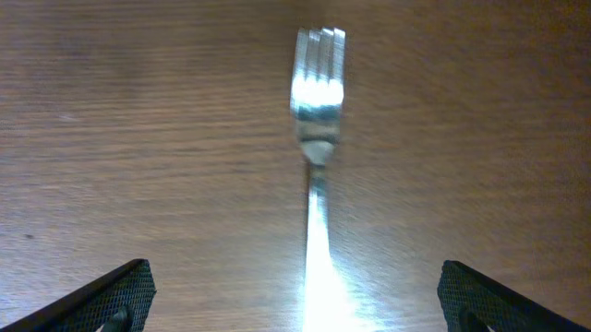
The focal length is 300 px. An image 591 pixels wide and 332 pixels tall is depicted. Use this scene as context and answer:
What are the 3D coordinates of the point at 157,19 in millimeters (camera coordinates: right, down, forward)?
(-72, -77, 158)

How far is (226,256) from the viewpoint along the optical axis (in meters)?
0.180

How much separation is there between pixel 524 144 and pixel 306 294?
0.162 metres

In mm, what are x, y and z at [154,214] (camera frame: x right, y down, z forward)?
(-80, 29, 173)

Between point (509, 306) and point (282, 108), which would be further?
point (282, 108)

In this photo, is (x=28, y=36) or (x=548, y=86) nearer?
(x=28, y=36)

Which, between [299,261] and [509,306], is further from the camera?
[299,261]

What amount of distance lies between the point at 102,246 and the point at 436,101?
0.212 metres

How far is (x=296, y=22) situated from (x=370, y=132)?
7.3 centimetres

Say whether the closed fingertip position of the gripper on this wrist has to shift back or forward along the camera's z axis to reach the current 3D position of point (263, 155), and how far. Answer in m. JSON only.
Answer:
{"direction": "forward", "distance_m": 0.077}

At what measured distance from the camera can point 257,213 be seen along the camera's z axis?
0.177 meters

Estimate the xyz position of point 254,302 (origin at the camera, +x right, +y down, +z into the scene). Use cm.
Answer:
(-2.4, 8.6, 18.5)

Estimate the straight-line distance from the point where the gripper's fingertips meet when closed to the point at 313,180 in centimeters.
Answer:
8.5

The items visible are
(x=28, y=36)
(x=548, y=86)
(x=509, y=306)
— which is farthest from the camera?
(x=548, y=86)

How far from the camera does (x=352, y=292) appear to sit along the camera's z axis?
0.615 feet

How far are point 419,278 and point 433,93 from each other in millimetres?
114

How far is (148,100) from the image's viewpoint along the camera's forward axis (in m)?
0.164

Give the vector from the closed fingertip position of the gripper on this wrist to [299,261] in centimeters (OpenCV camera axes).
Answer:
(0.4, 2.4, 8.8)

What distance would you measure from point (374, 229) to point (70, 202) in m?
0.178

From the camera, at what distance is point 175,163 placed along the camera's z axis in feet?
0.556

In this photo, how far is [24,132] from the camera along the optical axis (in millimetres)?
163

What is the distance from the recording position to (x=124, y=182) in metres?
0.170

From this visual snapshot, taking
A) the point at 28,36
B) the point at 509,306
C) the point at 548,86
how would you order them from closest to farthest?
1. the point at 509,306
2. the point at 28,36
3. the point at 548,86

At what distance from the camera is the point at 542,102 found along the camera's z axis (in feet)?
0.580

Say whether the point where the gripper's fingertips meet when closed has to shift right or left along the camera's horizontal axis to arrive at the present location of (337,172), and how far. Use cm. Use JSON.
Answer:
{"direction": "right", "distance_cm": 2.6}

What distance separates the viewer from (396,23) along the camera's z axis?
0.542 feet

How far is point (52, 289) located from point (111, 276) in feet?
0.474
